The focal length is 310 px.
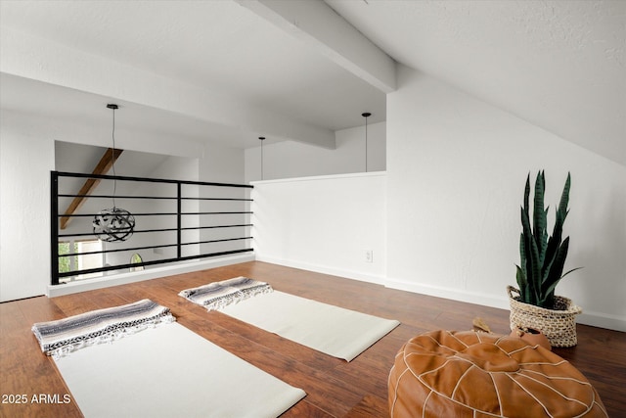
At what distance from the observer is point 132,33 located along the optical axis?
215 centimetres

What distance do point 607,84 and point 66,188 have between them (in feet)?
25.5

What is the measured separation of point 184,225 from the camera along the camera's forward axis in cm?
625

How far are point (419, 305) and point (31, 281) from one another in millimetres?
4555

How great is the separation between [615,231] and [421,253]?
1205 mm

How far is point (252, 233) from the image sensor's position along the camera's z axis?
14.1ft

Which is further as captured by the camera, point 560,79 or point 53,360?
point 53,360

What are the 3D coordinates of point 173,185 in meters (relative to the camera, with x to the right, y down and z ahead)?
(-2.87, -0.48, 6.32)

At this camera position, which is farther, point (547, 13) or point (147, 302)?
point (147, 302)

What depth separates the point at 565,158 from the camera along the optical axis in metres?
1.99

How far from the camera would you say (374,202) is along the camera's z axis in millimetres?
3021

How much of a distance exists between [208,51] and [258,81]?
68cm

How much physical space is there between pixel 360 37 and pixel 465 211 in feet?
4.98

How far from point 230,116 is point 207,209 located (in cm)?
302

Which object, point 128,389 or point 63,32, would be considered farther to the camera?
point 63,32

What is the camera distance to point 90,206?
6.83 m

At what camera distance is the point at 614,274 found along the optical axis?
1.85 meters

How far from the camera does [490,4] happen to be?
0.93 m

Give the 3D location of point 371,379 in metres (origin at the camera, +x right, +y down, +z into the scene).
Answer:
(0.25, 0.74, 1.33)

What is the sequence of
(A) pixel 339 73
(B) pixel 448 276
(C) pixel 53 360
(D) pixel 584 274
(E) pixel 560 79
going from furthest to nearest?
(A) pixel 339 73, (B) pixel 448 276, (D) pixel 584 274, (C) pixel 53 360, (E) pixel 560 79

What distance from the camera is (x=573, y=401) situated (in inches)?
29.0

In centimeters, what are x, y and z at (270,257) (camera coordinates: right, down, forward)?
(-55, 64, 399)

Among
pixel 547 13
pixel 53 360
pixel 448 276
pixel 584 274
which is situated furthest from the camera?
pixel 448 276
